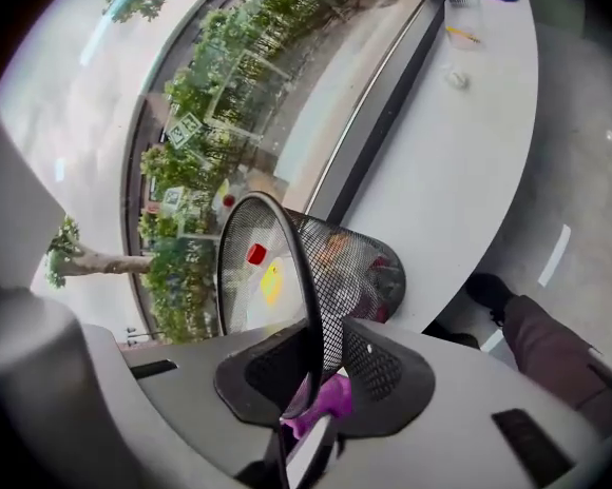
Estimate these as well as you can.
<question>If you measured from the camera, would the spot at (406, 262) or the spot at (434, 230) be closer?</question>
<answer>The spot at (434, 230)</answer>
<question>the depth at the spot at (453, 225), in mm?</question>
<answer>197 millimetres</answer>
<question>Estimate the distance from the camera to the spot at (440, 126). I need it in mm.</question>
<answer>197 millimetres</answer>
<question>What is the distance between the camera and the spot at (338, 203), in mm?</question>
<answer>334 millimetres</answer>
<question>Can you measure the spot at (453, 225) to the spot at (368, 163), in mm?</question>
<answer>213 millimetres</answer>
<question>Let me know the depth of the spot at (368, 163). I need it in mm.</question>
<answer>311 millimetres</answer>
